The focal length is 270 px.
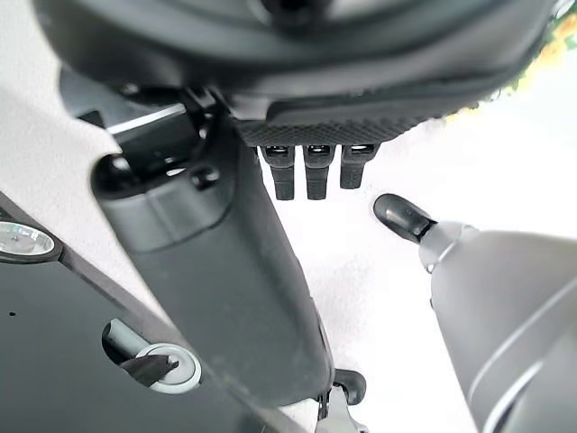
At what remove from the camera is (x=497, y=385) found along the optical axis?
0.339 feet

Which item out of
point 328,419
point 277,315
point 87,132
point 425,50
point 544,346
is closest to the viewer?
point 425,50

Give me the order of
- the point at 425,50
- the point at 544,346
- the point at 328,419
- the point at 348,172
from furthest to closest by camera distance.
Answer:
the point at 328,419
the point at 348,172
the point at 544,346
the point at 425,50

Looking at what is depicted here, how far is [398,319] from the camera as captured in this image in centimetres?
54.5

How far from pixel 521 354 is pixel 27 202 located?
966 mm

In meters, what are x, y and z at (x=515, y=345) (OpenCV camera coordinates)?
(0.091, 0.049, 0.106)

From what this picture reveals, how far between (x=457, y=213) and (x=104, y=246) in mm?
766

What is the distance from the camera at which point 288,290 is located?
0.066 m

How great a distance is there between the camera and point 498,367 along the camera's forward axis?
0.107m

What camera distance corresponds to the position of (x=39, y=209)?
685 mm

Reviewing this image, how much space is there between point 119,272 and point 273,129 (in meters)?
0.679

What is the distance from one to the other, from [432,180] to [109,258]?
72.0 cm

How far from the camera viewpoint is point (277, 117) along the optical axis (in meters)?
0.062

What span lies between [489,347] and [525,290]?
0.098 ft

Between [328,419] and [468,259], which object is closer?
[468,259]

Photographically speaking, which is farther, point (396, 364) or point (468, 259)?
point (396, 364)

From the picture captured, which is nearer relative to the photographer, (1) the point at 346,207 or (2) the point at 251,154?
(2) the point at 251,154

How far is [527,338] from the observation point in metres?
0.104

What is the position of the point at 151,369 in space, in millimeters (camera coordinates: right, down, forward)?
(-250, 272, 498)

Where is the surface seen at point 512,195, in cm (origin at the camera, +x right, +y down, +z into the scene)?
(42.0, -4.9, 50.0)

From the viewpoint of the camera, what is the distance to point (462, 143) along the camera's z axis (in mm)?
515

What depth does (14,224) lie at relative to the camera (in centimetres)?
66.4

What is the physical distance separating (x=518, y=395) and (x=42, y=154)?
37.18 inches
